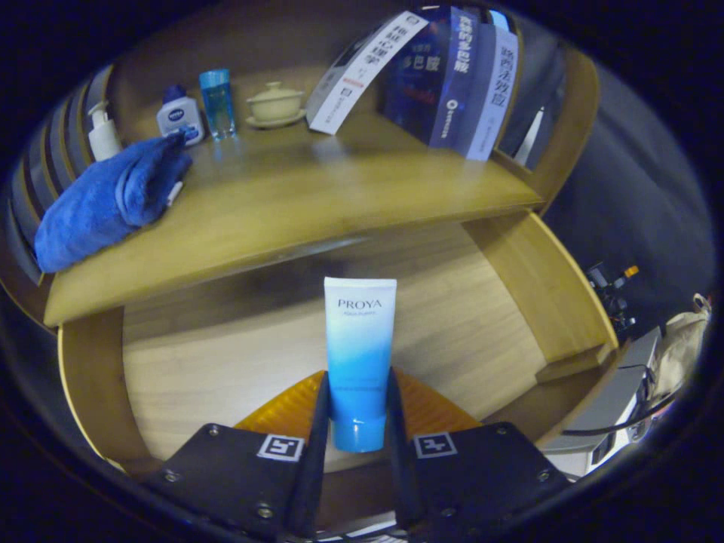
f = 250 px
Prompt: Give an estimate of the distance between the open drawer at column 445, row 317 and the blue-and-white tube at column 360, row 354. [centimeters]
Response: ~14.9 centimeters

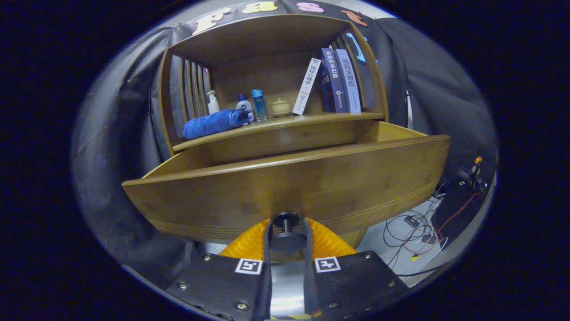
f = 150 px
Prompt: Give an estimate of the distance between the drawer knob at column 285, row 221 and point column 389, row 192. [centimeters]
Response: ~12.5 centimeters

